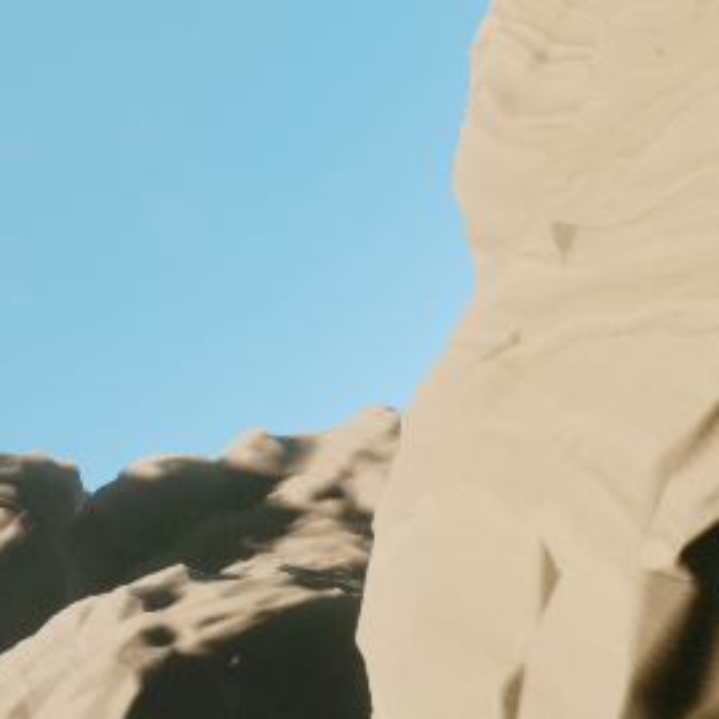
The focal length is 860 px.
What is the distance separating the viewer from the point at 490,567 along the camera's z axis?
10.3 m

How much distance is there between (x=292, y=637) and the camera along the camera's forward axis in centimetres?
5357

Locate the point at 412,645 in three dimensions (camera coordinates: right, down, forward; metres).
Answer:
(0.77, 3.61, 11.22)

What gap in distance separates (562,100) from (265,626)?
40739 mm

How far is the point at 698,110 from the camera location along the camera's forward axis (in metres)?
12.9

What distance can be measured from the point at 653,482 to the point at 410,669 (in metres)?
4.47

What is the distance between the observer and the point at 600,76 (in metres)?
18.6

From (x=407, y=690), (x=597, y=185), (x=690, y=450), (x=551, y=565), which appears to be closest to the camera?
(x=690, y=450)

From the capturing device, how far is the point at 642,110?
51.3 feet

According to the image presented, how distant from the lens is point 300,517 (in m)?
80.7

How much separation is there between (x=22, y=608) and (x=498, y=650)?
68.7m

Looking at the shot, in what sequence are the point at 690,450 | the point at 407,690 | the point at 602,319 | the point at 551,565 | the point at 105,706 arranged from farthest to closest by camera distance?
1. the point at 105,706
2. the point at 407,690
3. the point at 602,319
4. the point at 551,565
5. the point at 690,450

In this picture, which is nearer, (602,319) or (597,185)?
(602,319)

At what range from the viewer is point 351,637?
55170 mm

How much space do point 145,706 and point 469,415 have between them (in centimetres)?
4221

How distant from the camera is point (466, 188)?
22.8 metres

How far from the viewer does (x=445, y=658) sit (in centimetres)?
1056

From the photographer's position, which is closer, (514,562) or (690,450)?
(690,450)

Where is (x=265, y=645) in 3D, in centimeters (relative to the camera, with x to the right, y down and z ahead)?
(-507, 1660, 5278)

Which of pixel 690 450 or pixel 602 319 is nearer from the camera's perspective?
pixel 690 450

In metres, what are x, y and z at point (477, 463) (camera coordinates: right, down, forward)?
(1.59, 1.31, 11.08)

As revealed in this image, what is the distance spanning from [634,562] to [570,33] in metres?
17.1

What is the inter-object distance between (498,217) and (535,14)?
602 centimetres
